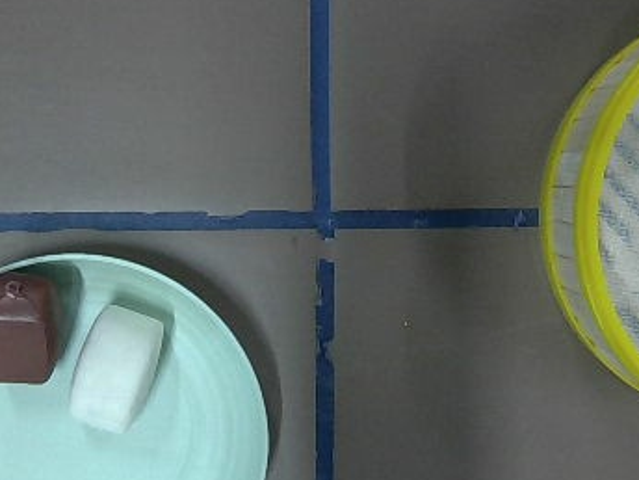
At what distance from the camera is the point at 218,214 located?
0.463m

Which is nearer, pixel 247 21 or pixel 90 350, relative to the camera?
pixel 90 350

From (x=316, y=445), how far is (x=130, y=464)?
103 millimetres

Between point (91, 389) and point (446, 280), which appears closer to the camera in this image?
point (91, 389)

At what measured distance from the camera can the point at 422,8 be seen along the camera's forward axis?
461mm

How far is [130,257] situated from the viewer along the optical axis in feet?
1.514

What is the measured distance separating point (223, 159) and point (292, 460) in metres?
0.171

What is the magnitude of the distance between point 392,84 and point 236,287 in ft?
0.449

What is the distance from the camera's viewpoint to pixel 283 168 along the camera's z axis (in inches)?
18.22

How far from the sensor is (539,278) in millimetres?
478

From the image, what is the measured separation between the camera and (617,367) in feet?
1.440

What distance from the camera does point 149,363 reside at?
43.2 cm

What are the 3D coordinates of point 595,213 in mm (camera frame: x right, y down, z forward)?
(130, -13, 417)

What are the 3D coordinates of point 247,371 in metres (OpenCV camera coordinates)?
(-0.037, 0.069, 0.447)

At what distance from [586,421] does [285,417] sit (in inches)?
6.59

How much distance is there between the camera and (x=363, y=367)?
47.5 cm

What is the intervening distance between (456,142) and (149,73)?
0.167 m

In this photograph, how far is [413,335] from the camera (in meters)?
0.476

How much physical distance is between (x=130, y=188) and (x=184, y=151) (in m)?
0.035

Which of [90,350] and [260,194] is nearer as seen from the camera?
[90,350]

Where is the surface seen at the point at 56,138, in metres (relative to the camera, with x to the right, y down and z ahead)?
(-0.140, -0.054, 0.453)
